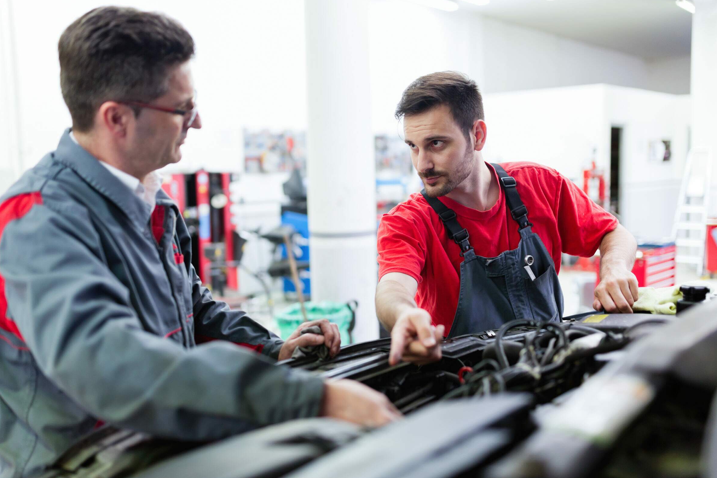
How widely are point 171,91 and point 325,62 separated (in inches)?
122

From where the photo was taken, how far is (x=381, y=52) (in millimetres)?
8702

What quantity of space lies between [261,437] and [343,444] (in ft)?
0.34

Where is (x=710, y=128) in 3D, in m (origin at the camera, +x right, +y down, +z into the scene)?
(4.60, -1.45, 8.02)

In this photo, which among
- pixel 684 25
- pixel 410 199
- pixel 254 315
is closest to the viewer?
pixel 410 199

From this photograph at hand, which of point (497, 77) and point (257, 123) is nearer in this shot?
point (257, 123)

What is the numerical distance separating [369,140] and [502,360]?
3293 millimetres

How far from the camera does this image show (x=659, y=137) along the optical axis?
34.1 feet

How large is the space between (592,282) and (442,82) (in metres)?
3.53

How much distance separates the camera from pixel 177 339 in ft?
4.14

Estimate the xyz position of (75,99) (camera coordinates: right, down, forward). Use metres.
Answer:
(-0.53, -0.26, 1.15)

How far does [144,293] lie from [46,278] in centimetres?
25

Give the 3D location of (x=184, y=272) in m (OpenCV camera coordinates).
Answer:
(-0.40, 0.08, 1.40)

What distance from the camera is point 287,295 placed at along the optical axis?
7038 millimetres

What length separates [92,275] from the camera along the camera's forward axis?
3.11 ft

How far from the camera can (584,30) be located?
11.0 meters

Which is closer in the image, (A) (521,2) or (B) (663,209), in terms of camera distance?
(A) (521,2)

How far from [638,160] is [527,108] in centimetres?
222

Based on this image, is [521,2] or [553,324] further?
[521,2]

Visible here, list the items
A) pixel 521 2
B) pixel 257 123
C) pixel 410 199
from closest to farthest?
pixel 410 199 → pixel 257 123 → pixel 521 2

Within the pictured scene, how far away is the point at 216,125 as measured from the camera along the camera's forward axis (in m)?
6.97

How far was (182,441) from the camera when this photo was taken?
91 cm

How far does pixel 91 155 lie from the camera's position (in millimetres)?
1152
